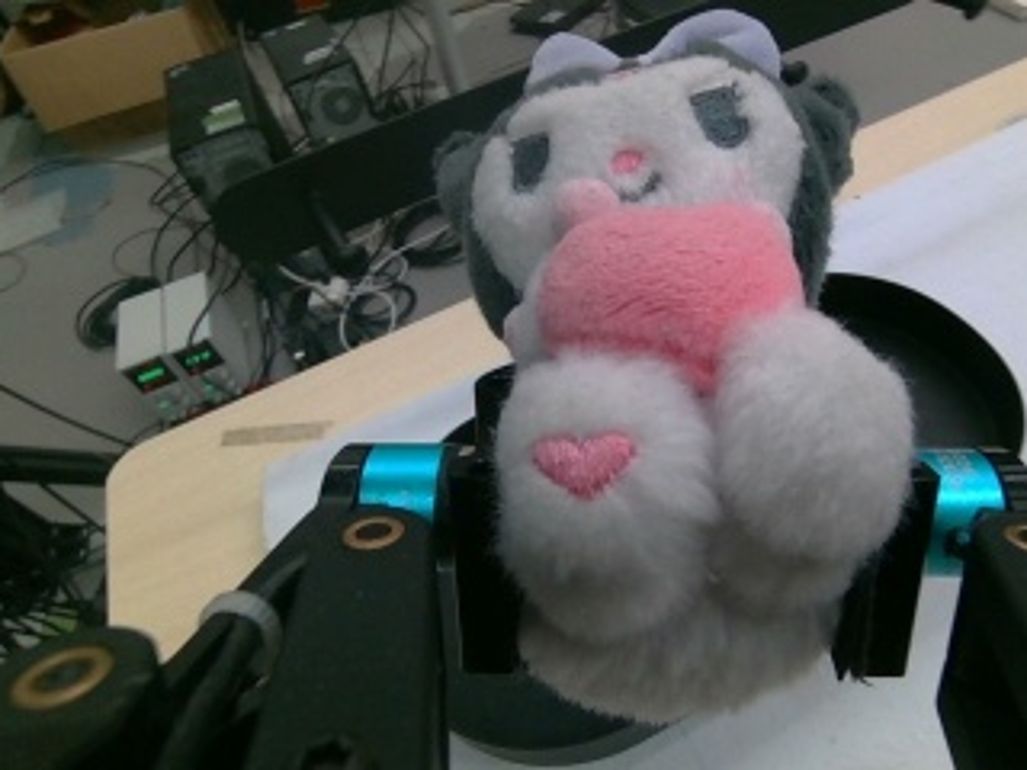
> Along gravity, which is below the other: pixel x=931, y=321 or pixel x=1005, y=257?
pixel x=1005, y=257
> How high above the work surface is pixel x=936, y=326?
2.4 cm
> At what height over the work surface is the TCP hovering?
20.2 cm
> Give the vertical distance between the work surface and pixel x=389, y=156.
19.8 cm
